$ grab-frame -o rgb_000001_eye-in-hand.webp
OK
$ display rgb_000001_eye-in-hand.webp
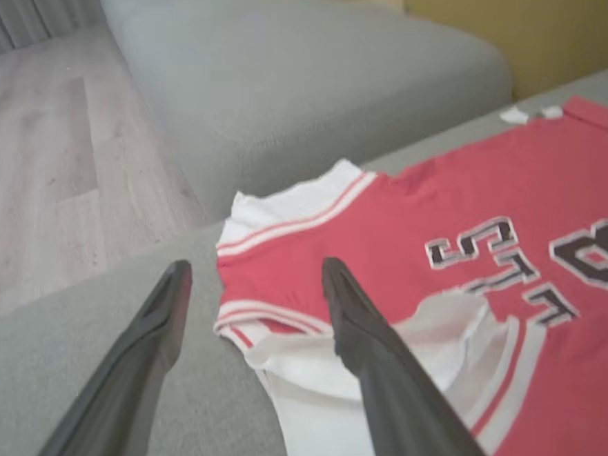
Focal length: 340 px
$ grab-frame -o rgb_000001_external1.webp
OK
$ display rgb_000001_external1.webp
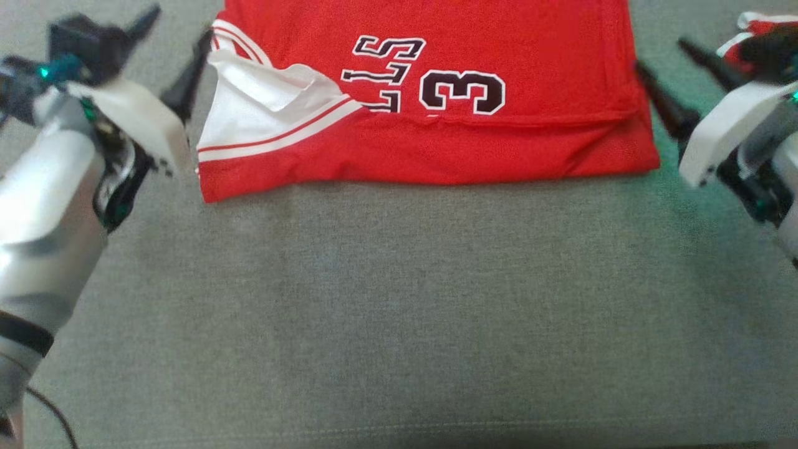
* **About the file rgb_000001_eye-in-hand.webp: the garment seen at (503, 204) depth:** 0.28 m
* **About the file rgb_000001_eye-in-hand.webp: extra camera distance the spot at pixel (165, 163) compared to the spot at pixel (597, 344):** 0.86 m
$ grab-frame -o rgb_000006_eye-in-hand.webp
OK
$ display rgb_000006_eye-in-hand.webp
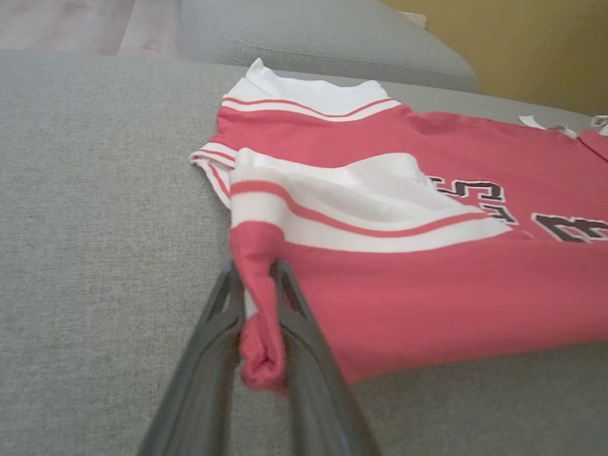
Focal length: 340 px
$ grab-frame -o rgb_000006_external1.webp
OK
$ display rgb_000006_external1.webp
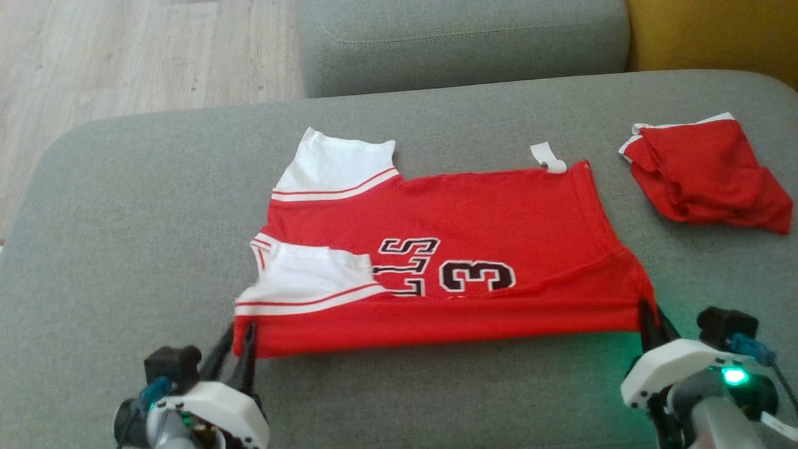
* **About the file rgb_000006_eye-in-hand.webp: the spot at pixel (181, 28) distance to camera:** 1.57 m
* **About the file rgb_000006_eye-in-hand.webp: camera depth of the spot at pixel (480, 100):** 0.45 m
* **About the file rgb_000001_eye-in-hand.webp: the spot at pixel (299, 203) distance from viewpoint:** 0.31 m
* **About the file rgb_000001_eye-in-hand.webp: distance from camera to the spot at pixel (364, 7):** 0.80 m
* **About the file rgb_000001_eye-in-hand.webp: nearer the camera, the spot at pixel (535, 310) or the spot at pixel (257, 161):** the spot at pixel (535, 310)
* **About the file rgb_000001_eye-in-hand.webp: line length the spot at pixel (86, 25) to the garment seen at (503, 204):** 3.59 m
